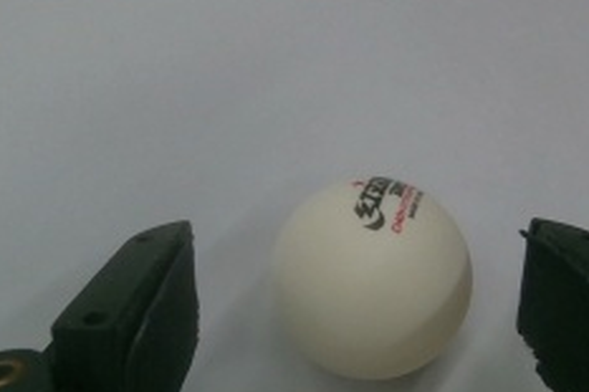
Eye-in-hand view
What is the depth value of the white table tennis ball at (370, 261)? Roughly 3.6in.
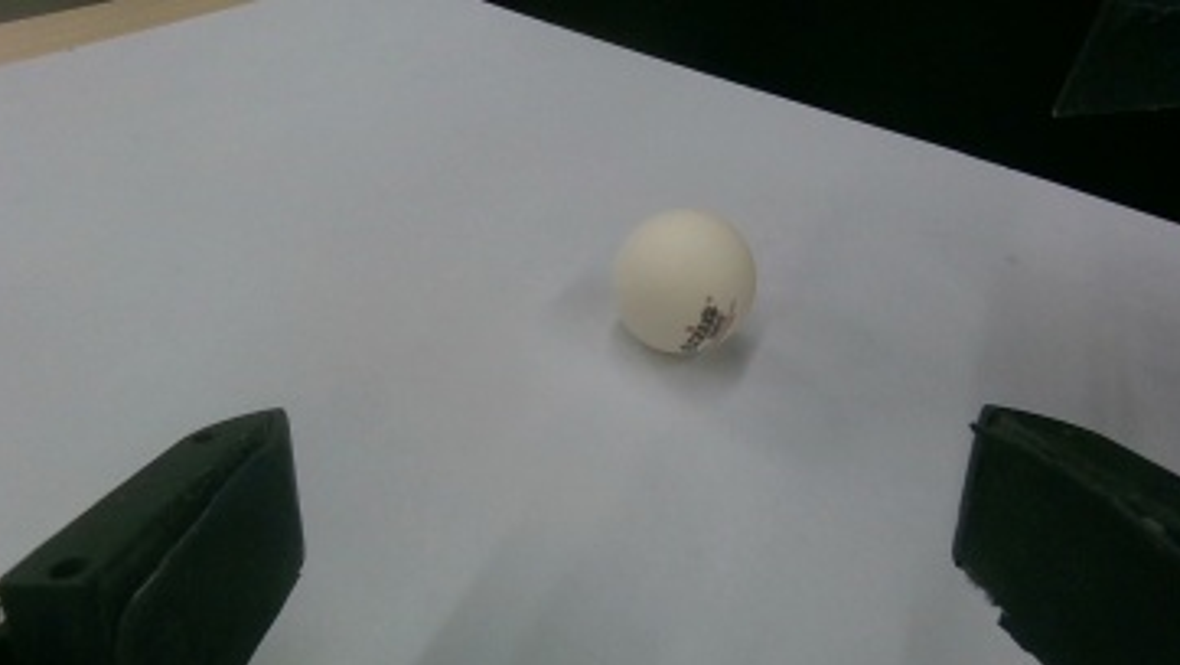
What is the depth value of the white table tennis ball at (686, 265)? Roughly 7.1in.
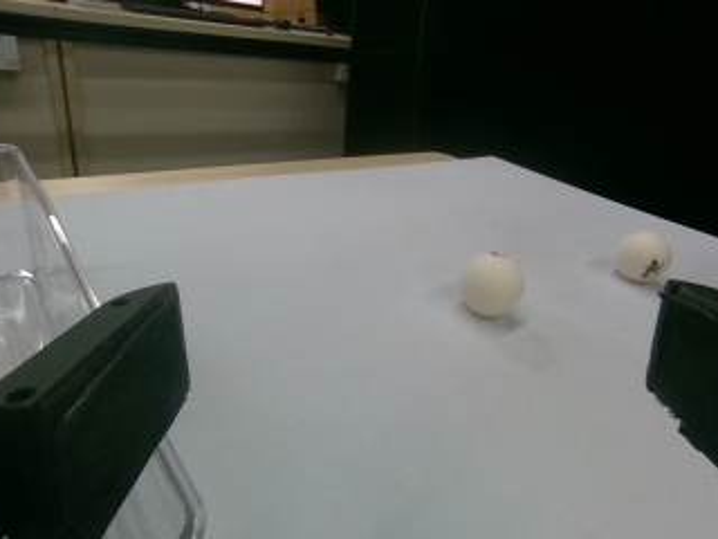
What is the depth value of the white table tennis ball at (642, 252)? Roughly 14.5in.
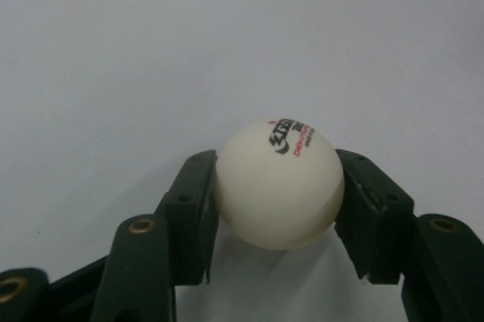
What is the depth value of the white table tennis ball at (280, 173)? Roughly 2.6in.
